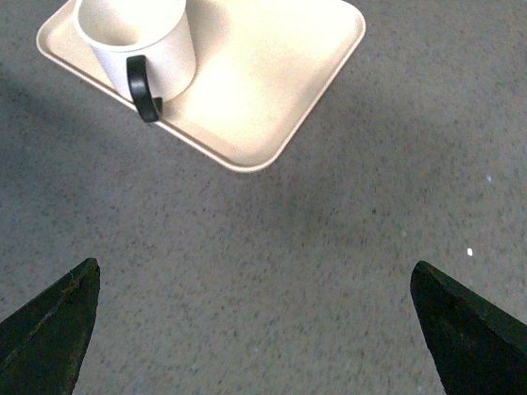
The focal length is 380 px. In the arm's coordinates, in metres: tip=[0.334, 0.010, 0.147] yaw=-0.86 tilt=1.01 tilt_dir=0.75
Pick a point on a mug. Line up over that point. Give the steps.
Mug: at (128, 12)
Spot straight below the gripper: (245, 343)
Error right in the picture ≈ -0.104 m
Error up in the picture ≈ 0.268 m
Picture right, in the arm's axes = (cos(yaw), sin(yaw)) = (cos(-0.86), sin(-0.86)) = (0.652, -0.758)
Picture up, in the arm's axes = (-sin(yaw), cos(yaw)) = (0.758, 0.652)
Move = error right × picture right + error up × picture up = -0.104 × (0.652, -0.758) + 0.268 × (0.758, 0.652) = (0.135, 0.254) m
New position = tip + move = (0.334, 0.010) + (0.135, 0.254) = (0.469, 0.264) m
Distance to move = √(0.135² + 0.254²) = 0.288 m
Lined up to begin with (within 0.02 m)? 0.288 ≥ 0.02, so no
